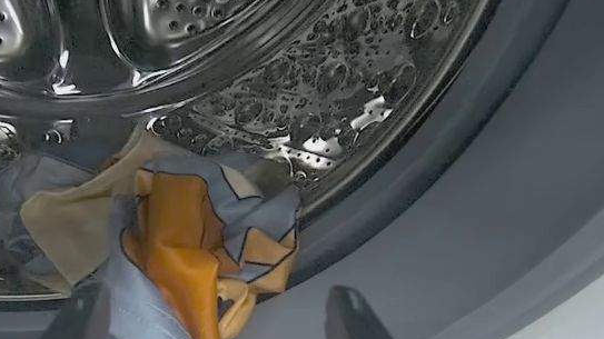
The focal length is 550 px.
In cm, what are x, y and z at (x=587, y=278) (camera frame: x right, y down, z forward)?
(7.3, 2.8, 14.5)

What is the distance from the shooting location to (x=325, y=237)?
0.704 ft

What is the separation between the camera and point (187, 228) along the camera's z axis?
19.2cm

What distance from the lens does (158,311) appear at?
0.166m

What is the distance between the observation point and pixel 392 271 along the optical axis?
18.7cm

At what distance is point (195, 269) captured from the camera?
0.572 ft

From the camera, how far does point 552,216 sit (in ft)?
0.452

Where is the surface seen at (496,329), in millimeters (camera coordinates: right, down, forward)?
(56, 46, 159)

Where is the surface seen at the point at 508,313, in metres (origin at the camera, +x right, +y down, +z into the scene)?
(0.057, 0.040, 0.154)

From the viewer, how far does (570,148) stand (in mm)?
135

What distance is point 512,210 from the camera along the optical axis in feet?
0.492

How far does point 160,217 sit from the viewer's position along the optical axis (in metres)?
0.193
